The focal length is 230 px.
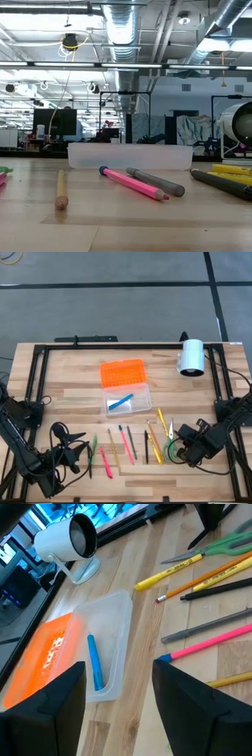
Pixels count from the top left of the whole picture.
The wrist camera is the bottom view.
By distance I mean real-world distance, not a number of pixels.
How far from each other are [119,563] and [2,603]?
11.098 ft

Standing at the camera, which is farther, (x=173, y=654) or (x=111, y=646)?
(x=111, y=646)

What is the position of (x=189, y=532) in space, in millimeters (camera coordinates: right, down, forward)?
(135, -211, 507)

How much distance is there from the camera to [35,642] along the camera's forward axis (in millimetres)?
530

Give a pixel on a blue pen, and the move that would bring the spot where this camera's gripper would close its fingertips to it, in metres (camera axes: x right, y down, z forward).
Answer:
[94, 661], offset (-0.052, 0.033, 0.269)

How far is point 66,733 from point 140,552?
1.850ft

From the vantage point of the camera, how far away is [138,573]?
51.8 cm

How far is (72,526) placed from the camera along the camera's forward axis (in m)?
0.577

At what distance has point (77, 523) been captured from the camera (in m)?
0.585

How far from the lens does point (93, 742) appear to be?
302 mm

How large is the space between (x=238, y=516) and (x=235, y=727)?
49.3 centimetres

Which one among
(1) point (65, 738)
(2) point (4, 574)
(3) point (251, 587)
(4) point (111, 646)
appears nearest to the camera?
(1) point (65, 738)

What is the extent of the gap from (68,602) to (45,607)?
0.105 meters

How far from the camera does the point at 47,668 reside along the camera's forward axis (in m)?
0.470

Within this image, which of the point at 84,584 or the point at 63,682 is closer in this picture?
the point at 63,682

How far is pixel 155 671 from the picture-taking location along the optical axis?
0.104 meters

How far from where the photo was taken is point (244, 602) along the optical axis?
1.045ft

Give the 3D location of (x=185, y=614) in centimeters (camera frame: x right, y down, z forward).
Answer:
(9.0, -2.4, 36.1)
